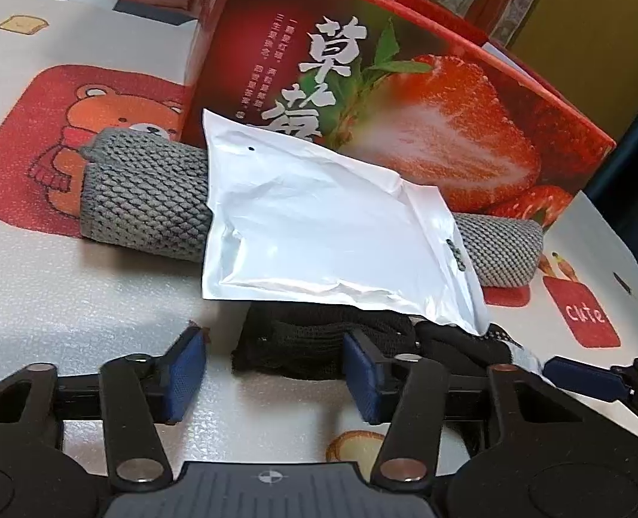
Range to the grey rolled towel at x=148, y=200?
Roughly 160 mm.
which is nearer, pixel x=255, y=288 or the red strawberry-print box at x=429, y=116
Pixel x=255, y=288.
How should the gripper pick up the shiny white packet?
It should grasp the packet gently and avoid squeezing it hard, as the thin packaging could be punctured or crushed.
Depth estimate for pixel x=458, y=397, please.
Roughly 94 mm.
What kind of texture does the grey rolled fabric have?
The grey rolled fabric has a bumpy, woven texture.
Check: the white pouch at x=327, y=230 nearer than 400 mm to camera? Answer yes or no.
Yes.
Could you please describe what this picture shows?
The picture shows a black robotic gripper in front of a white packet resting on a grey rolled fabric, with a dark fabric item nearby and a red strawberry-print box behind them, all on a light surface decorated with cartoon designs.
